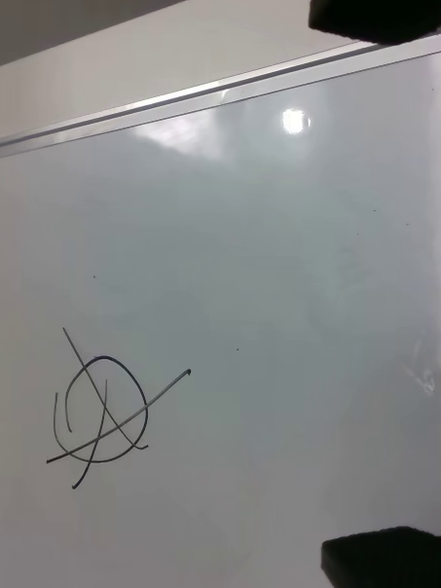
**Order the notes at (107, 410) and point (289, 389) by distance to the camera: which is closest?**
The closer one is point (289, 389).

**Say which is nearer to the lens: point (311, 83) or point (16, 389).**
That would be point (311, 83).

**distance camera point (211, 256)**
Estimated at 17.3in.

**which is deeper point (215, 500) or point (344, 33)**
Looks like point (215, 500).

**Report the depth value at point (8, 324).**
It's roughly 22.1in from the lens.

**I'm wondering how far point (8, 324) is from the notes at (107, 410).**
They're about 5.8in apart.

